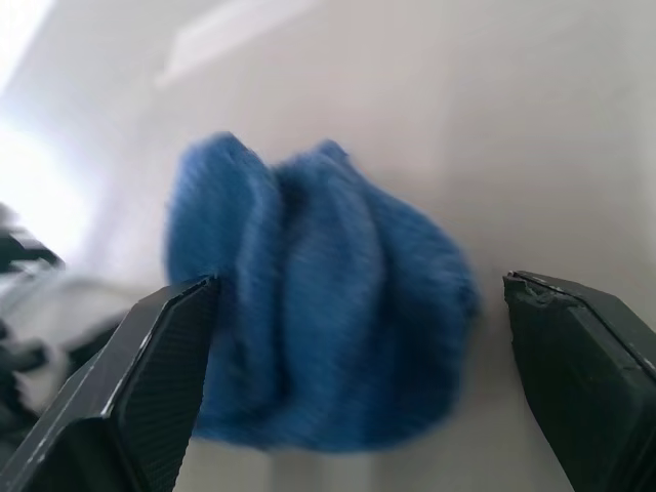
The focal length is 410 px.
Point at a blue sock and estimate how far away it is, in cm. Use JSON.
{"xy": [318, 329], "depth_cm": 8.5}
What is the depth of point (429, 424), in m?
0.085
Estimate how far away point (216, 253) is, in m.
0.102
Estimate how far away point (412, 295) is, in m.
0.084
